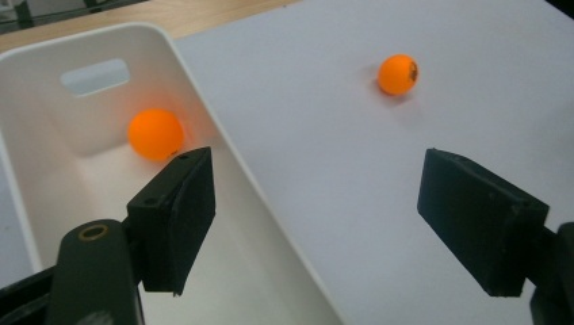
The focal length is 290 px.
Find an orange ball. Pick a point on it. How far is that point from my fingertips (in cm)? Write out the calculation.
Where the fingertips would meet: at (313, 167), depth: about 11.2 cm
Orange ball: at (155, 130), depth: about 21.9 cm
Forward = object depth - fingertip depth = 21.9 - 11.2 = 10.7 cm
Right of the fingertips: about -10.9 cm
Down from the fingertips: about -2.6 cm
Straight-line distance = sqrt(forward^2 + right^2 + down^2) = sqrt(10.7^2 + (-10.9)^2 + (-2.6)^2) = 15.5 cm
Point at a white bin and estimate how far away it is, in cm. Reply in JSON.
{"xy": [79, 172], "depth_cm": 22.6}
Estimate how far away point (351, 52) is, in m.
0.343
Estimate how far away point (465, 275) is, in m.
0.236
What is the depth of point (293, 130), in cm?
28.2
